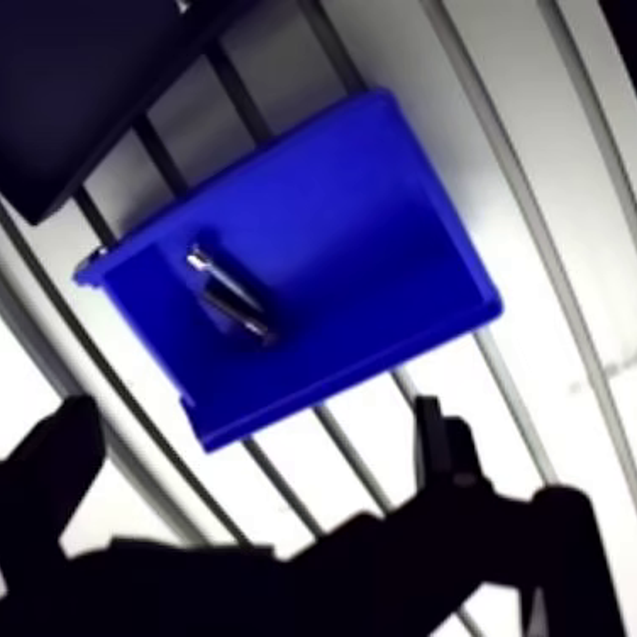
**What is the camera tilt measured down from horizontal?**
About 66°.

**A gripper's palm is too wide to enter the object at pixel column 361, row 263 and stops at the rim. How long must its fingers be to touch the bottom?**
About 2.8 inches.

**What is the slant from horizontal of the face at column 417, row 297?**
About 87°.

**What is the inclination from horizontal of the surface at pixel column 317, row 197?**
About 2°.

